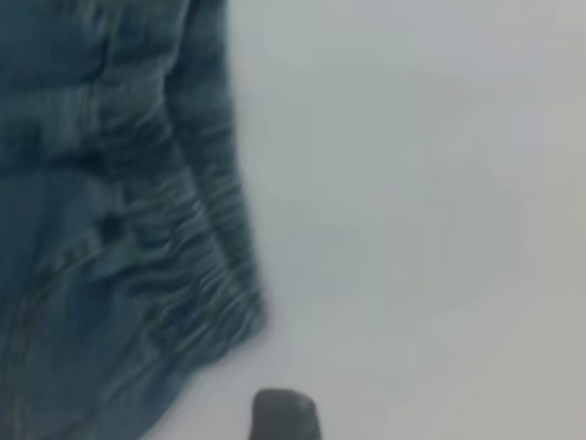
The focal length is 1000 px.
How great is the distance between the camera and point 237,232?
458 millimetres

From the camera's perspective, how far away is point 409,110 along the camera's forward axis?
1.562 ft

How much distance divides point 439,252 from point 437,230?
0.010 meters

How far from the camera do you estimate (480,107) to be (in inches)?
18.60

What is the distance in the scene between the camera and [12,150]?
487mm

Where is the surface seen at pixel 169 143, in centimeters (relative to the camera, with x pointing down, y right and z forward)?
(-3.7, -5.9, 47.8)

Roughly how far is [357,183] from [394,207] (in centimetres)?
2.1

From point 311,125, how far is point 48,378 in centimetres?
17.0

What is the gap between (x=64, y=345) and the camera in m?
0.441

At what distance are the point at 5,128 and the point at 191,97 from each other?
0.096 meters

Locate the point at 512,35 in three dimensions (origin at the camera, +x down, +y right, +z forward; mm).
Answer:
(-88, 104, 487)

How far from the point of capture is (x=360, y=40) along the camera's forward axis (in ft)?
1.632

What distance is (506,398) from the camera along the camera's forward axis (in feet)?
1.356

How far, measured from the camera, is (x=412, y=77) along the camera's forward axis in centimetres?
48.4

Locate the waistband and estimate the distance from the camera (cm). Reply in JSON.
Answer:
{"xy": [199, 199], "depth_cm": 46.4}
